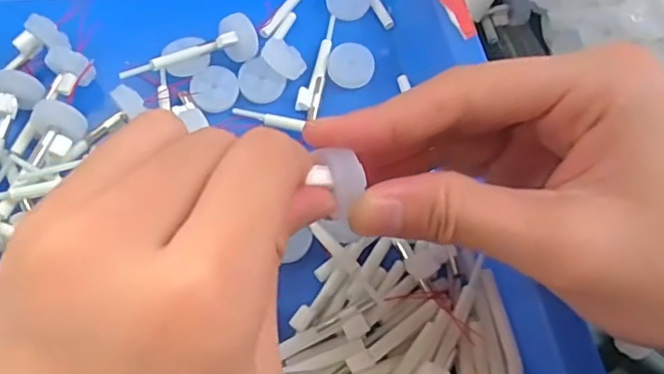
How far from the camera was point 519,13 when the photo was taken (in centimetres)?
32.3

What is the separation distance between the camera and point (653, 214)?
5.82 inches

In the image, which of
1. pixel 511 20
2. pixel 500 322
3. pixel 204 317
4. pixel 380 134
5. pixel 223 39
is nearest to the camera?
pixel 204 317

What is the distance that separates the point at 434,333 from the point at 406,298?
1.7cm

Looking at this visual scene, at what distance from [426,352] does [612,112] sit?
0.102 metres

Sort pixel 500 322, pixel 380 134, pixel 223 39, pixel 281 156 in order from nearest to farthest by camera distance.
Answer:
pixel 281 156 → pixel 380 134 → pixel 500 322 → pixel 223 39

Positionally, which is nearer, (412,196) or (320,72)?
(412,196)

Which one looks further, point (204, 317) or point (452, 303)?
point (452, 303)

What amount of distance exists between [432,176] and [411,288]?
7.5cm

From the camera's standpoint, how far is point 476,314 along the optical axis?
0.219 m

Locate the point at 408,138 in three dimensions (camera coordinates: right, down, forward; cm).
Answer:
(2.0, -1.3, 15.9)

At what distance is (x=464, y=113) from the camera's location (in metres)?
0.157

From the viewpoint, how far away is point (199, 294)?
9.8cm

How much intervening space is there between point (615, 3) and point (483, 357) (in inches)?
6.34

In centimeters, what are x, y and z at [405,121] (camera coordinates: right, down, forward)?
(1.9, -1.7, 15.7)

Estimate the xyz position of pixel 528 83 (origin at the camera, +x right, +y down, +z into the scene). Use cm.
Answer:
(5.0, -2.7, 15.4)

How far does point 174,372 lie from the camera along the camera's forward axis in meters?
0.100

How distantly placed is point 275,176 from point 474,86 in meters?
0.061

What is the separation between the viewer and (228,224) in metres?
0.110

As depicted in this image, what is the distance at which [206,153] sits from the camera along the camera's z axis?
126 mm

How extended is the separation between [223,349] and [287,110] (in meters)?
0.166

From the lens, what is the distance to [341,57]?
0.871 feet

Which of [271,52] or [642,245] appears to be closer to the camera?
[642,245]
